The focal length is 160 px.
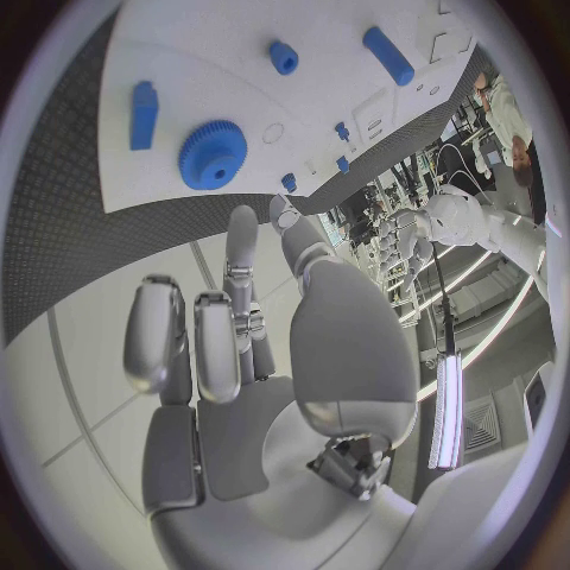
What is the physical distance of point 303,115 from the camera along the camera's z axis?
12.8 centimetres

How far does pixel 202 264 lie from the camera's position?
0.89m

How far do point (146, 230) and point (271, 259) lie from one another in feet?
3.62

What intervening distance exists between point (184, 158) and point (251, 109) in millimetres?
61

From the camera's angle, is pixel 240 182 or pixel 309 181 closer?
pixel 240 182

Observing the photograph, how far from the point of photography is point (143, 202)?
0.11m

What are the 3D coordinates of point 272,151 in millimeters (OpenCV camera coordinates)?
(-9, -126, 163)

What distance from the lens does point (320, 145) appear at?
195 mm

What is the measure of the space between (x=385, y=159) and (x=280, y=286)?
3.629ft

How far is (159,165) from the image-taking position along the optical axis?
94 millimetres

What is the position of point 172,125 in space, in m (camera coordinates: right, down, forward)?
(-0.073, -0.087, 0.073)

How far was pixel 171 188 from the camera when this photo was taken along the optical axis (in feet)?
0.41

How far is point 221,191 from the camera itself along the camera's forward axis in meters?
0.18

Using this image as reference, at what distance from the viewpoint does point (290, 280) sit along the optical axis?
56.38 inches

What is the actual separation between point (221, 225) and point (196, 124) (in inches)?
8.07

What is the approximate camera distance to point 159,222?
0.519ft

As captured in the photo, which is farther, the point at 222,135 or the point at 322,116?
the point at 322,116

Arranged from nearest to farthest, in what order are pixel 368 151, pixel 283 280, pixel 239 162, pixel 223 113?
pixel 223 113 < pixel 239 162 < pixel 368 151 < pixel 283 280

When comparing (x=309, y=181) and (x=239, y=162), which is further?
(x=309, y=181)

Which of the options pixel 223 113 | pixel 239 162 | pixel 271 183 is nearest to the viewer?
pixel 223 113

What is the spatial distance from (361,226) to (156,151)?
2090 mm

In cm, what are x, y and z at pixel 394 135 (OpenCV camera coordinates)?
(25.7, -27.0, 24.6)

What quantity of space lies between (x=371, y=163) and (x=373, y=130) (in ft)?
0.75
